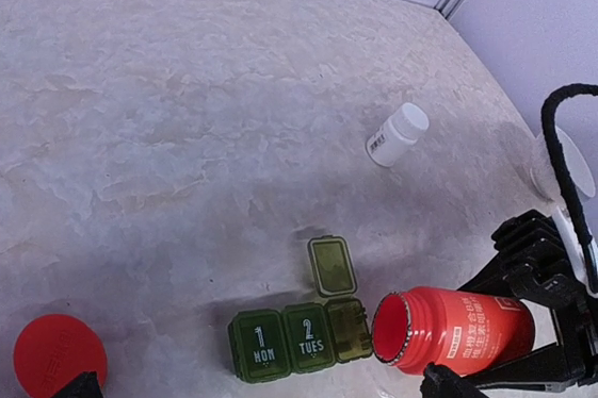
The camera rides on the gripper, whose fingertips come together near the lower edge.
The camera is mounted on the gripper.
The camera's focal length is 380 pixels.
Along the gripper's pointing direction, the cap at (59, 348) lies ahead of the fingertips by 5.8 cm.
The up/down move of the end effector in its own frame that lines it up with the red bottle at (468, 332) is 4.9 cm down.
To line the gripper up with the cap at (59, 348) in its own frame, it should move 10.5 cm to the left and 5.3 cm down.
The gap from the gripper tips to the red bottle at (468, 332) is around 13.7 cm.
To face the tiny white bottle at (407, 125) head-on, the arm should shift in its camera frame up.
